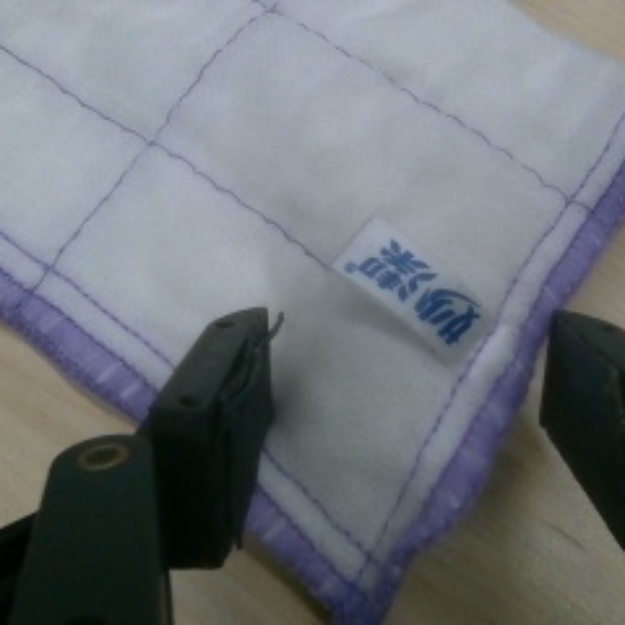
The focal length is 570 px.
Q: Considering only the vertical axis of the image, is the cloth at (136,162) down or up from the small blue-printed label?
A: up
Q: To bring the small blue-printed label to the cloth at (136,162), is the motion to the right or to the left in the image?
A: left
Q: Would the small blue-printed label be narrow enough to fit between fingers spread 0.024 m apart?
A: yes
